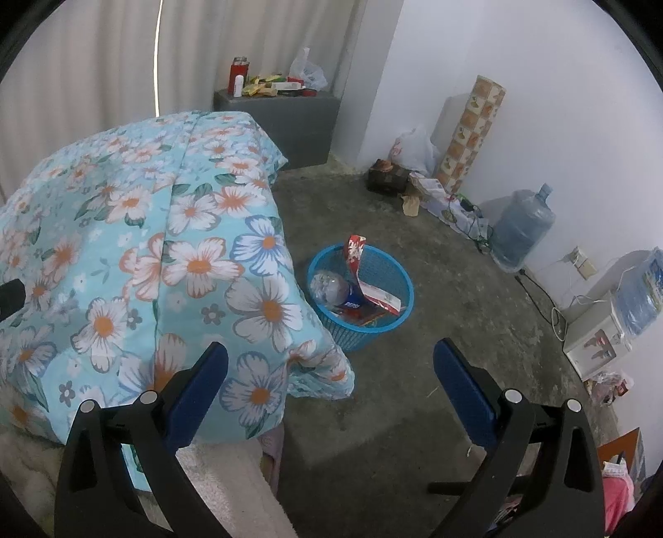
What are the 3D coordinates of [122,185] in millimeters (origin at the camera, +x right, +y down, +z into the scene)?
(-264, -113, 233)

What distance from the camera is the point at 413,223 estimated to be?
1.153 m

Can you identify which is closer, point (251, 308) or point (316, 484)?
point (251, 308)

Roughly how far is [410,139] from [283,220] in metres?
0.892

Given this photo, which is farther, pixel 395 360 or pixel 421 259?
pixel 421 259

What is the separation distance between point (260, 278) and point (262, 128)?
1.033 m

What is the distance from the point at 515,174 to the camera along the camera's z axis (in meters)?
1.043

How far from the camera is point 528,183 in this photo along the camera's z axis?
99.5 centimetres

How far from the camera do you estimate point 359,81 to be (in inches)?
41.59

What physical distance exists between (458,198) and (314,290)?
1.152 meters

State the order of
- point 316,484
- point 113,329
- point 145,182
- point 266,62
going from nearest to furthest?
1. point 113,329
2. point 145,182
3. point 316,484
4. point 266,62

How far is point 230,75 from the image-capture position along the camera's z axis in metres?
0.840

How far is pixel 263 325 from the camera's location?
182 millimetres

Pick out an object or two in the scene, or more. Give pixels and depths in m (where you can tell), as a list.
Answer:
- blue plastic basket (389, 265): 0.648 m
- crumpled clear bottle (330, 288)
- patterned roll (472, 128): 0.995 m
- water jug (522, 227)
- grey cabinet (281, 120): 0.991 m

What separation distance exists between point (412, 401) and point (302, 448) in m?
0.329

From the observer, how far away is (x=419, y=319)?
2.659ft

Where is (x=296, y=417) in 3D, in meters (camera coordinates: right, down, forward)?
(-0.078, 0.361, 0.561)

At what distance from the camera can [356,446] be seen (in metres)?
0.535
